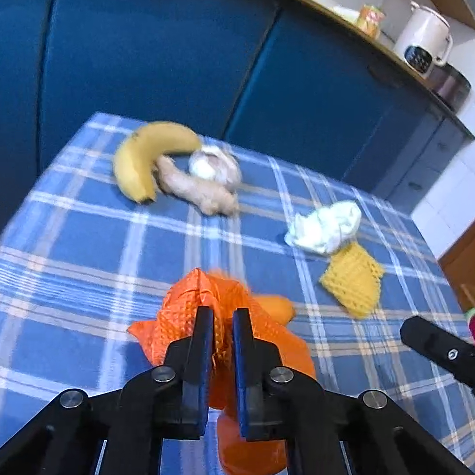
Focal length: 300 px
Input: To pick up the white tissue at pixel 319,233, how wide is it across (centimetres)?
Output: 4.6 cm
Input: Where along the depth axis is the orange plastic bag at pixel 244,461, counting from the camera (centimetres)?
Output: 8.3 cm
